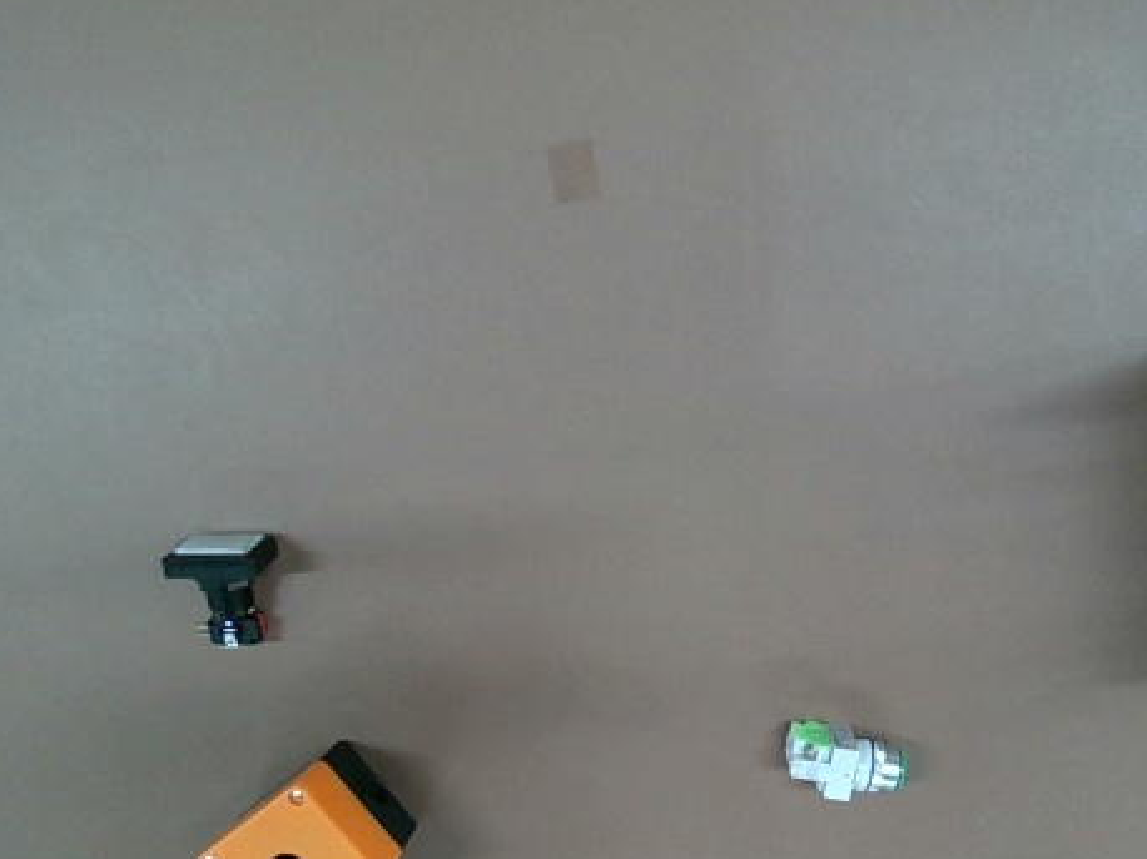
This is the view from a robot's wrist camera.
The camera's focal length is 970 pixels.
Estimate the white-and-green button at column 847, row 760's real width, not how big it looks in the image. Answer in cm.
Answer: ~3.8 cm
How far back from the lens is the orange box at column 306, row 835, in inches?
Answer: ~20.2 in
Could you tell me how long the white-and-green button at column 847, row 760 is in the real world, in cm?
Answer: ~7.0 cm
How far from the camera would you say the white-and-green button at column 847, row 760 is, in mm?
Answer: ~527 mm
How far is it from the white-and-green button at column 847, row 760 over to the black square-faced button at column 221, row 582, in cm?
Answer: ~35.2 cm
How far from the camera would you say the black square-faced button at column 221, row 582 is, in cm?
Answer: ~52.1 cm
